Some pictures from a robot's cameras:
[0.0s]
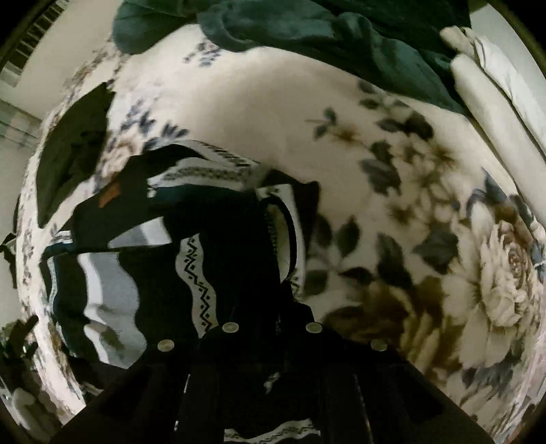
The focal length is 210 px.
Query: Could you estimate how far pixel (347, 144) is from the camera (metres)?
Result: 0.160
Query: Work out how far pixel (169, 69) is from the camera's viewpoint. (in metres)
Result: 0.234
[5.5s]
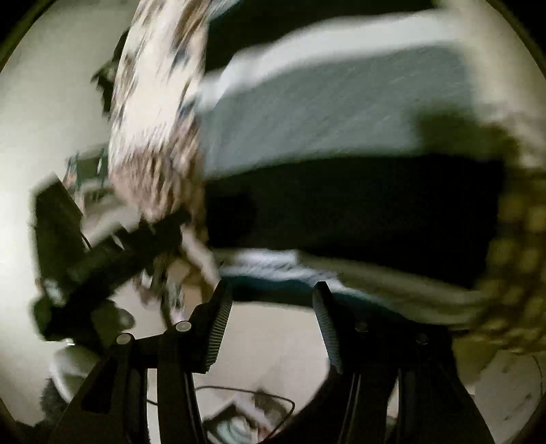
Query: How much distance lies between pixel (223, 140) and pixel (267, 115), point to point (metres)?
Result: 0.063
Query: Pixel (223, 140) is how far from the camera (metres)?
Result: 0.204
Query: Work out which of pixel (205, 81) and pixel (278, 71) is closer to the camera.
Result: pixel (278, 71)
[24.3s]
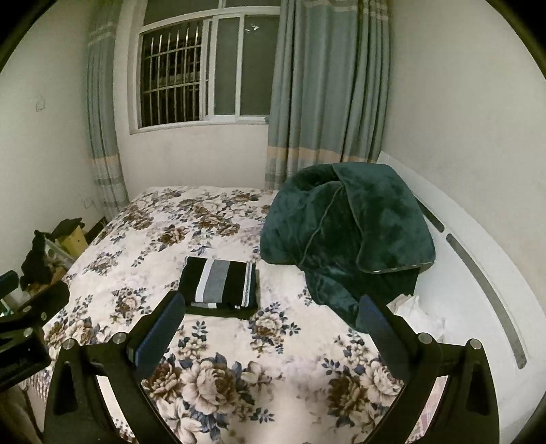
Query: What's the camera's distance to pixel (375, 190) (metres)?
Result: 1.021
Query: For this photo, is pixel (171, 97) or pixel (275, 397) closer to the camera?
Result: pixel (275, 397)
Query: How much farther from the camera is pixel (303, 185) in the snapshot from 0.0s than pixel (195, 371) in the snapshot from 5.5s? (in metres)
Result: 0.101
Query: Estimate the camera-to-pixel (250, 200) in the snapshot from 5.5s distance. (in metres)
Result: 0.200
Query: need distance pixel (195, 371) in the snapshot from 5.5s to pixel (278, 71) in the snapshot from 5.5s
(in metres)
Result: 0.210
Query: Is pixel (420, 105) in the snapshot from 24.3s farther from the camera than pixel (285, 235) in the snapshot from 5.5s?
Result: yep
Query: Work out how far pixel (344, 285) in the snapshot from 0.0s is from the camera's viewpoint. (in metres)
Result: 0.149
